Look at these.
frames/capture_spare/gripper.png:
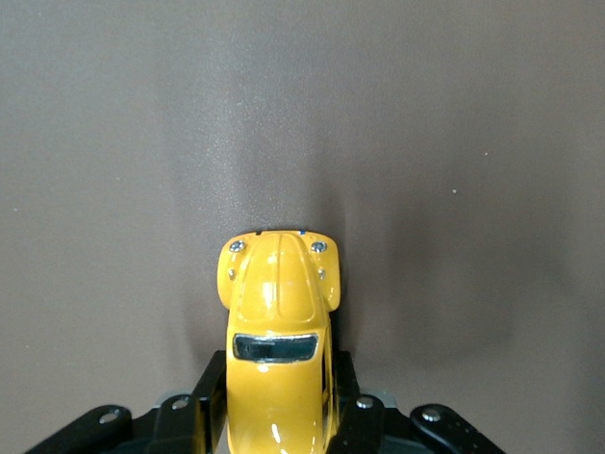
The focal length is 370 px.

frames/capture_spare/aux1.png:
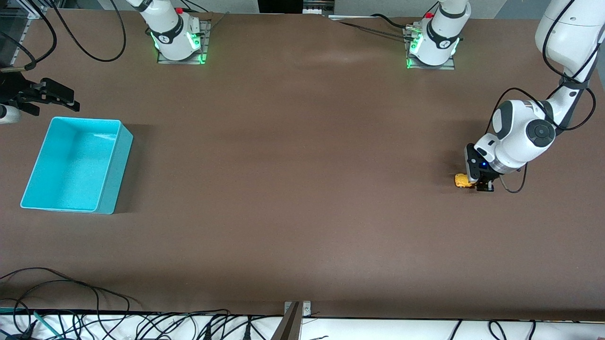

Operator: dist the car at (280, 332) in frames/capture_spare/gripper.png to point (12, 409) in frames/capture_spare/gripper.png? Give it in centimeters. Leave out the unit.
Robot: 14.6
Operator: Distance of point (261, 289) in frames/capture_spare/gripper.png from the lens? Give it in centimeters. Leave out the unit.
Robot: 13.0
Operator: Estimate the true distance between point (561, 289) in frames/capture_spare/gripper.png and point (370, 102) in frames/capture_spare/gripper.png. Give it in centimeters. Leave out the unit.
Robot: 10.9
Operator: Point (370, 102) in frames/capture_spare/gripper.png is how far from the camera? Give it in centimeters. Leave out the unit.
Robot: 14.8
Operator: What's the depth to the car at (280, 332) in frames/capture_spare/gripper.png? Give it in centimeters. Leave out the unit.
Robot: 12.6
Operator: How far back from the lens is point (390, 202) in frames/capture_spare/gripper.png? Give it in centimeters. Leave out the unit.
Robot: 15.2
